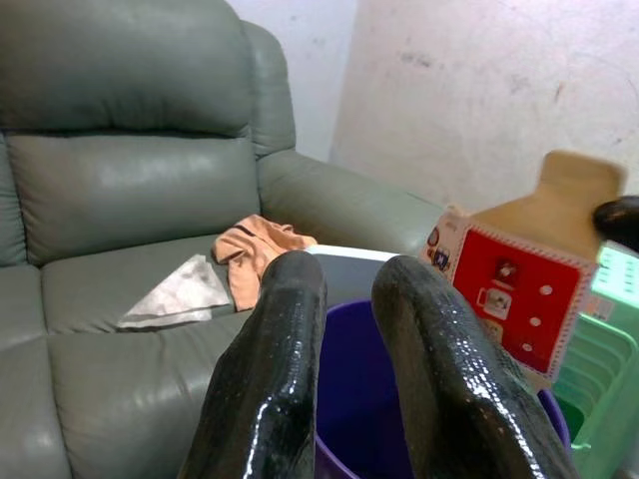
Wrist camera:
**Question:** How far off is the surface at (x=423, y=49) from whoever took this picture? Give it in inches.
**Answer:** 49.8

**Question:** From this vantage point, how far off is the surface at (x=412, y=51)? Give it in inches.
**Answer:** 50.9

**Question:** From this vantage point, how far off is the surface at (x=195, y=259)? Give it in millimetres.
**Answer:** 849

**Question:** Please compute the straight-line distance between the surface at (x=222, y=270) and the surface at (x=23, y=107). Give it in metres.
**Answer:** 0.515

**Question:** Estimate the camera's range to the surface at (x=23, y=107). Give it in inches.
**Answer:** 31.9

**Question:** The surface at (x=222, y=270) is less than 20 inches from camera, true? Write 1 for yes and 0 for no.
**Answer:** 0

